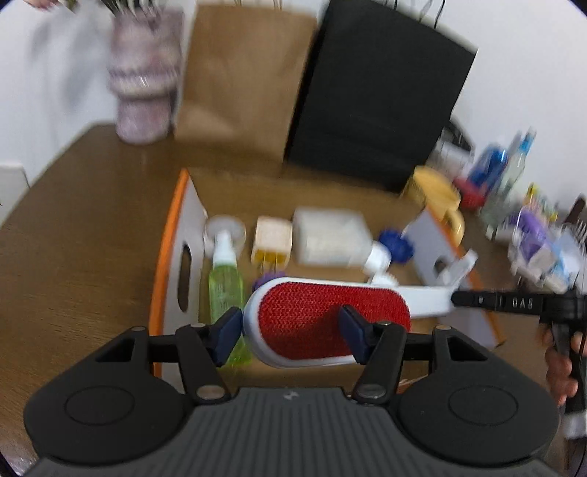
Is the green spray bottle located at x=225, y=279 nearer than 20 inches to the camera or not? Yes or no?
Yes
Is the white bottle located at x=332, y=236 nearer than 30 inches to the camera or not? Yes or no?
Yes
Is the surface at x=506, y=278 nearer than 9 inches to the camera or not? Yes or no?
No
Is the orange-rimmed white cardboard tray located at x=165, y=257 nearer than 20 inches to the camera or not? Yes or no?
Yes
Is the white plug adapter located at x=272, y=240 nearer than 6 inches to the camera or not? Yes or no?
No
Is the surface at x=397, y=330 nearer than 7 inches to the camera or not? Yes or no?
Yes
